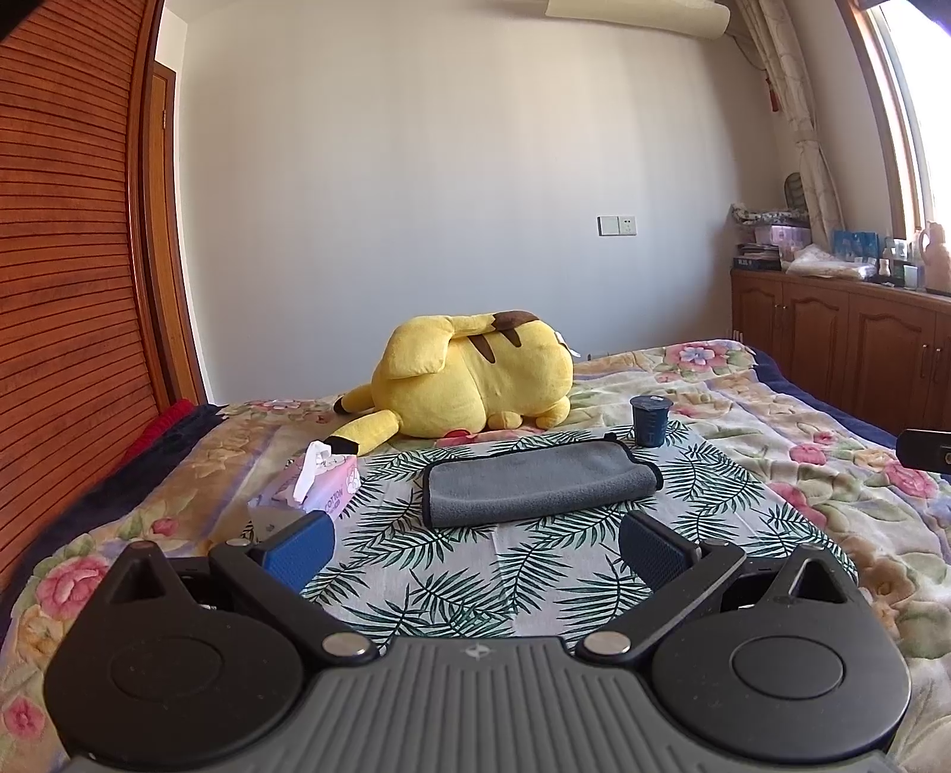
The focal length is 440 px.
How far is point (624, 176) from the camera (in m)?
1.61
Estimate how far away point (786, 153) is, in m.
1.49
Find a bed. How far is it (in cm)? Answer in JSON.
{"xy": [791, 476], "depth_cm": 52.7}
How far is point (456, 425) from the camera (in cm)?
78.9
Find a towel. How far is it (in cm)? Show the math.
Position in the image: (538, 485)
Edges: (421, 500), (654, 464)
Size in pixels = √((654 − 421)² + (500 − 464)²) = 236 px
True size ≈ 28.8 cm
Depth = focal length × true size ÷ size in pixels = 440 × 28.8 ÷ 236 = 53.7 cm
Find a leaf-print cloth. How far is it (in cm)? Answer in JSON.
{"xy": [476, 571], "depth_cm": 41.1}
